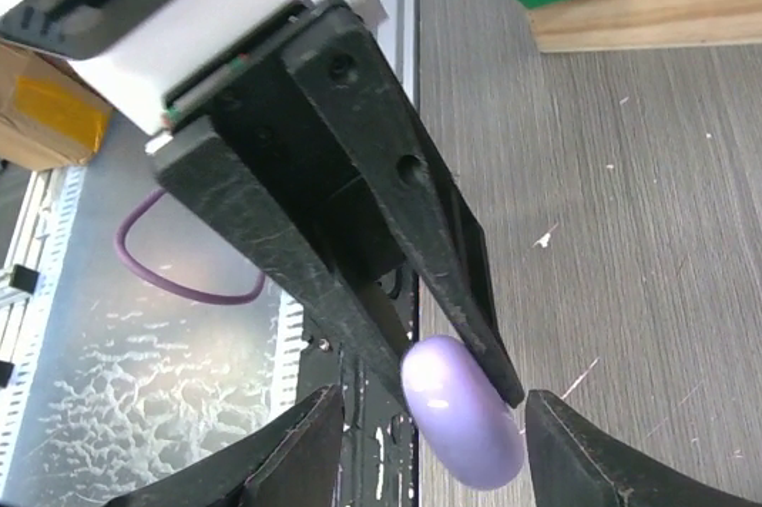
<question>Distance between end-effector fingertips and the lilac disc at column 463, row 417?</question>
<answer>10 mm.</answer>
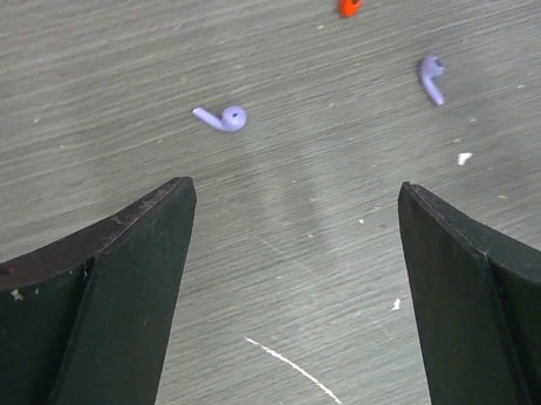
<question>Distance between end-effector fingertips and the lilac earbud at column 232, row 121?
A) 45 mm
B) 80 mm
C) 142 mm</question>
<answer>C</answer>
